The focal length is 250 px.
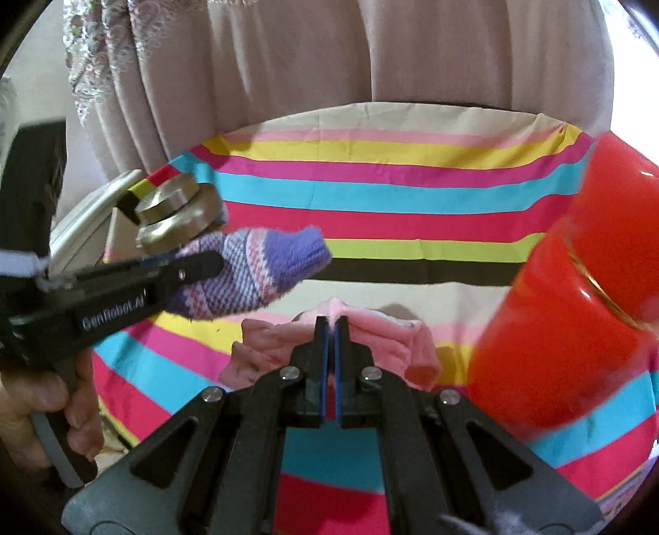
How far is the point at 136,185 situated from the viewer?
356mm

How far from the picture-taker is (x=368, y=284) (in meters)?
0.31

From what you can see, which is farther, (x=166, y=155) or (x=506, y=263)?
(x=166, y=155)

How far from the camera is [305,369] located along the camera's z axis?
84mm

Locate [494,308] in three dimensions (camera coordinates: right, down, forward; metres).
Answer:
(0.184, 0.059, 0.243)

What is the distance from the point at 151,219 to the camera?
0.829ft

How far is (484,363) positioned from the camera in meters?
0.16

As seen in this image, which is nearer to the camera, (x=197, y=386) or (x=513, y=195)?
(x=197, y=386)

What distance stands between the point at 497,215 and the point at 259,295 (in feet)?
1.26

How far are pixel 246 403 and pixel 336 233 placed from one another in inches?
13.63

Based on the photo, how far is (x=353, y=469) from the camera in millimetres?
159

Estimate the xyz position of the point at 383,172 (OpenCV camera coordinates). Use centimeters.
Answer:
(9.5, -15.7, 45.0)

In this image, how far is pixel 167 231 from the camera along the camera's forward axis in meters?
0.25

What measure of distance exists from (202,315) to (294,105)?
468mm

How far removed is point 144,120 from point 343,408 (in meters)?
0.62

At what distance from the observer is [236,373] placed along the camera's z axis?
0.470ft

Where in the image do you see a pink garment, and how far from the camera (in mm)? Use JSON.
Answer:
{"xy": [383, 332], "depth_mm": 132}
